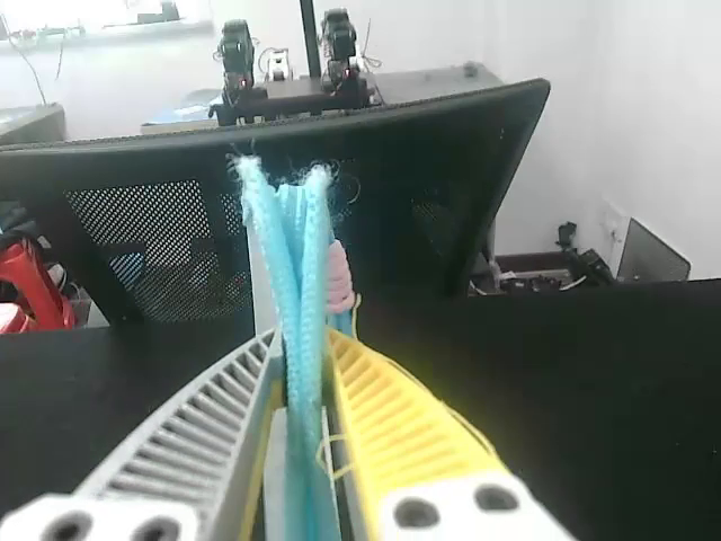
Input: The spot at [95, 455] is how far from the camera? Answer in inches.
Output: Roughly 17.4 in
